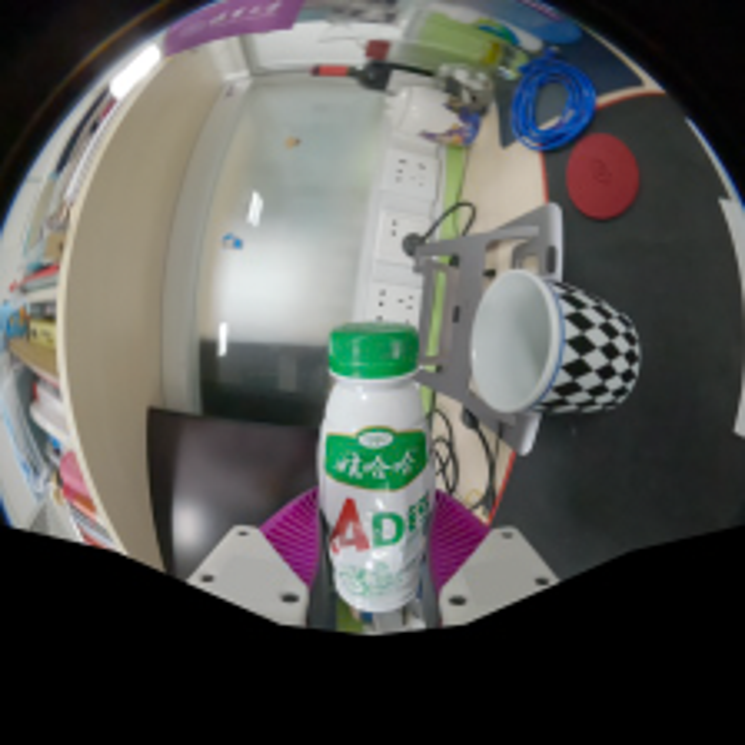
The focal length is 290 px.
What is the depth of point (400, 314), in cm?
42.9
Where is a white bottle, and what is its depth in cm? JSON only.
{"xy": [377, 477], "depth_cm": 9.7}
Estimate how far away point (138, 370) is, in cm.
32.7
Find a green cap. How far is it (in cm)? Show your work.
Pixel: (354, 350)
Endpoints: (330, 350), (417, 350)
Apparent span = 417 - 330 = 87 px
Physical span: about 3.0 cm
Distance = focal length * physical span / apparent span = 290 * 3.0 / 87 = 10.0 cm
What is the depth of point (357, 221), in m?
0.425
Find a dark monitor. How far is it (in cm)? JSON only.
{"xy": [207, 477], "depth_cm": 36.8}
